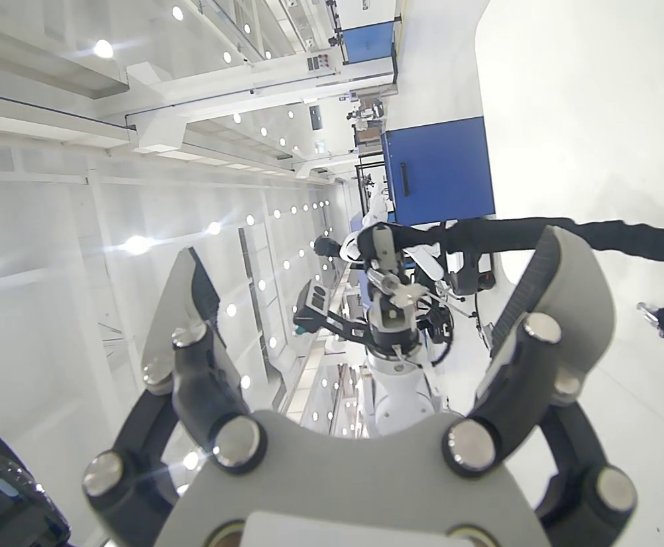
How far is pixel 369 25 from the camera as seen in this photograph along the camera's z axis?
14.151ft

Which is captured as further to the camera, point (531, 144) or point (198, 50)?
point (198, 50)

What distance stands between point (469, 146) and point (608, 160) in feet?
3.134

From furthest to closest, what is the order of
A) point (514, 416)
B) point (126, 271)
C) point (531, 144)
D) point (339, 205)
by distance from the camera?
point (339, 205) > point (126, 271) > point (531, 144) > point (514, 416)

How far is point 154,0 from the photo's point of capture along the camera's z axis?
358.8cm

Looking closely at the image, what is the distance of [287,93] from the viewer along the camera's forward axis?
166.74 inches

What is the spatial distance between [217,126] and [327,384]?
486.7 centimetres

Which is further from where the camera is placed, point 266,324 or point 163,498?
point 266,324

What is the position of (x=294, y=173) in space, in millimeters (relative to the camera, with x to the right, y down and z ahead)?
(-714, -2078, 6378)

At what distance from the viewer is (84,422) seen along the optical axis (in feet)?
10.224

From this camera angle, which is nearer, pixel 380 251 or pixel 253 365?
pixel 380 251

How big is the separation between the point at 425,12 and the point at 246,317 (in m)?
5.042

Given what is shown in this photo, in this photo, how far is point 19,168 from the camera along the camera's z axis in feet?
9.001

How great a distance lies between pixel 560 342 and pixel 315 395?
242.20 inches

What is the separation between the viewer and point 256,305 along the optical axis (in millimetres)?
5809

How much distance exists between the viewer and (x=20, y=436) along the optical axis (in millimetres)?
2633

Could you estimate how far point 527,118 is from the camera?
0.494m

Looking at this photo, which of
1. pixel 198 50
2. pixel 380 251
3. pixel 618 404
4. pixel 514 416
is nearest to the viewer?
pixel 514 416

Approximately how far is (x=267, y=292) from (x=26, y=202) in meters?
3.863

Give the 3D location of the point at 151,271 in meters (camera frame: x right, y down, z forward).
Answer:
(-2.217, -0.034, 4.017)

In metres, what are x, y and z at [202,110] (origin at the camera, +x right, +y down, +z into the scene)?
(-1.705, -2.154, 3.988)

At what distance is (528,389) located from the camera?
71 millimetres

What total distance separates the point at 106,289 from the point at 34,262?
0.730m
